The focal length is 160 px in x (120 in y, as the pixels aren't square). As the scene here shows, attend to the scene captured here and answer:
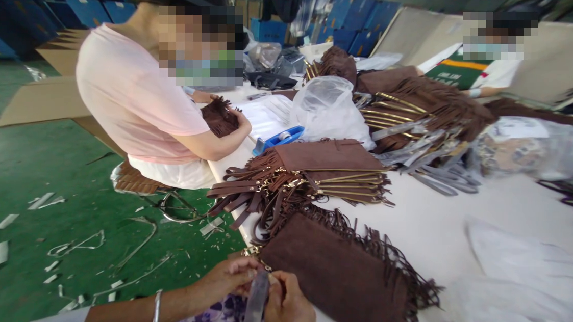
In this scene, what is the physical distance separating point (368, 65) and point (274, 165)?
1246 millimetres

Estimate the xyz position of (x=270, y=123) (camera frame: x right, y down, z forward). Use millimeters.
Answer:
(-79, -236, 744)

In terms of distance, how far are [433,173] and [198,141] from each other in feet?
2.789

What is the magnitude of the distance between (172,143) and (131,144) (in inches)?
4.13

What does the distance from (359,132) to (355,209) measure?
355 mm

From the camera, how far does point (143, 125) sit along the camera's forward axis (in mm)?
358

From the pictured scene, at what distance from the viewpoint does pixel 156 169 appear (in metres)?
0.499

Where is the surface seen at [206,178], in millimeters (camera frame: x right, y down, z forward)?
(-332, 93, 614)

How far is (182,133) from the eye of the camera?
1.149 feet

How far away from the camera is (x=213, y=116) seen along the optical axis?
65.1cm

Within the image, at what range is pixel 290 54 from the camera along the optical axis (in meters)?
1.337

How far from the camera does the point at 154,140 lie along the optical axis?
413mm

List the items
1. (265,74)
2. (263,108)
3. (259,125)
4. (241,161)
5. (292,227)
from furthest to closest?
(265,74)
(263,108)
(259,125)
(241,161)
(292,227)

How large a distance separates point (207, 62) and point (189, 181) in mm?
701

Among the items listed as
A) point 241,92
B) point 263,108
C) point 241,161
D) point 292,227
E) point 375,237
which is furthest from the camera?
point 241,92

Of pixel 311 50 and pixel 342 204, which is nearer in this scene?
pixel 342 204

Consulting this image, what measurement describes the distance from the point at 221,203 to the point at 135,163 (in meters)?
0.368

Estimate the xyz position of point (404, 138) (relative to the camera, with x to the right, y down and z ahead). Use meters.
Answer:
(0.414, -0.106, 0.632)

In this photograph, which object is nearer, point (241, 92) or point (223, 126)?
point (223, 126)

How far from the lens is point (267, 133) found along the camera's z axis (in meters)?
0.658

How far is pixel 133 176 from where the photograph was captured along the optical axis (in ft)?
1.927

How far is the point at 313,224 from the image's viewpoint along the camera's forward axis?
0.427 meters

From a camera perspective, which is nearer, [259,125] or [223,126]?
[223,126]
